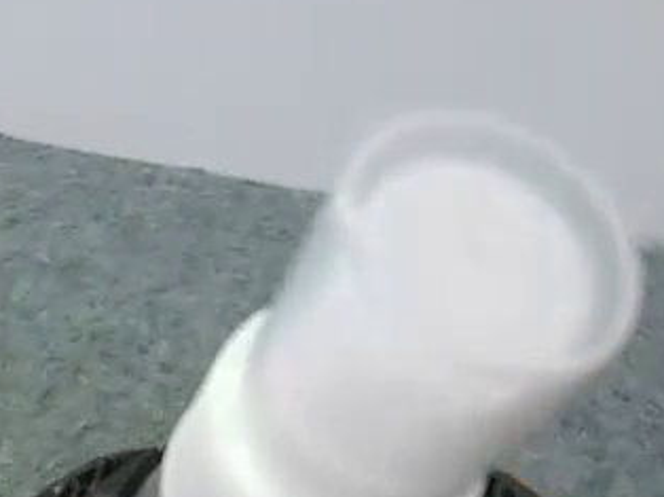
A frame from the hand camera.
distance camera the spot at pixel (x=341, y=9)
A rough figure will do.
Roughly 46 cm.
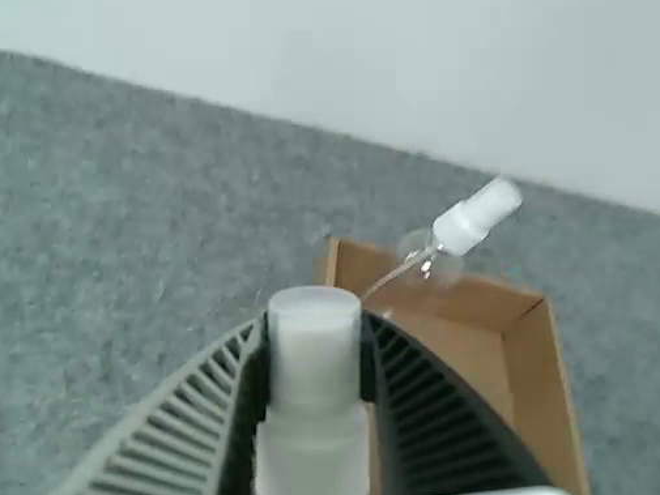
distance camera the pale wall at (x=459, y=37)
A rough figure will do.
Roughly 52 cm.
